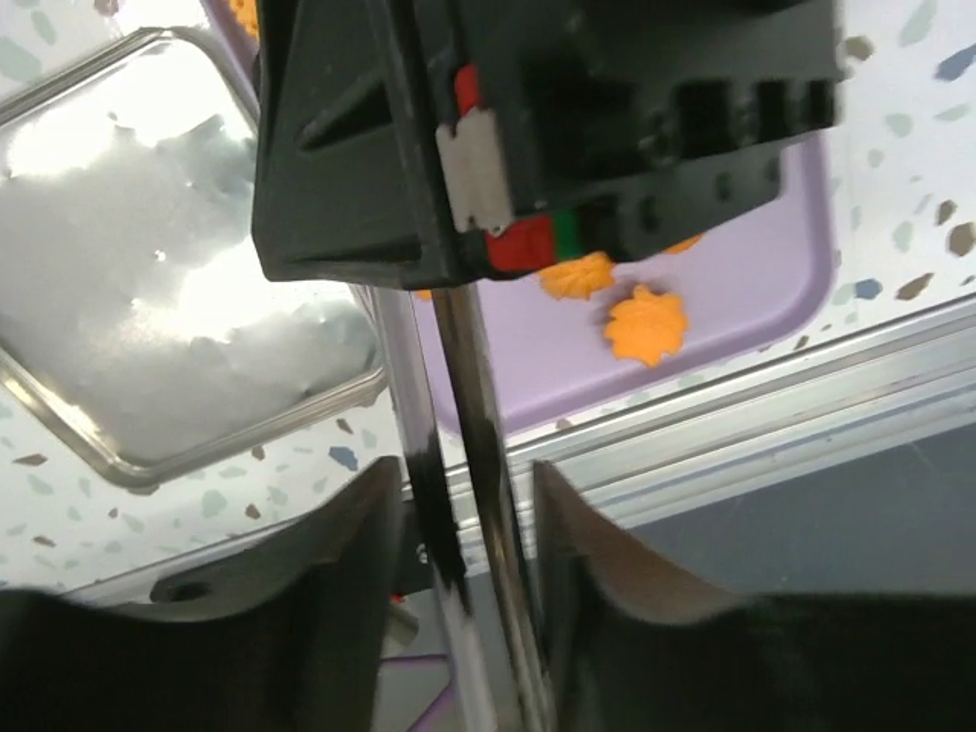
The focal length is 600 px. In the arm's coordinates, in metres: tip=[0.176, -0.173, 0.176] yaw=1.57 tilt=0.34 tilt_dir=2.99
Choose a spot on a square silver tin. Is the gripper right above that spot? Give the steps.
Square silver tin: pixel (154, 292)
Going straight down, the gripper lands at: (459, 258)
Gap right in the picture ≈ -0.149 m
Gap up in the picture ≈ -0.014 m
Picture right, in the arm's axes = (cos(yaw), sin(yaw)) = (cos(1.57), sin(1.57)) = (0.001, 1.000)
Picture up, in the arm's axes = (-sin(yaw), cos(yaw)) = (-1.000, 0.001)
Move = gap right × picture right + gap up × picture up = -0.149 × (0.001, 1.000) + (-0.014) × (-1.000, 0.001) = (0.014, -0.149) m
Goal = tip + move = (0.176, -0.173) + (0.014, -0.149) = (0.190, -0.322) m
Length of the move = √(0.014² + (-0.149)²) = 0.150 m
Lined up (within 0.02 m)? 0.150 ≥ 0.02, so no
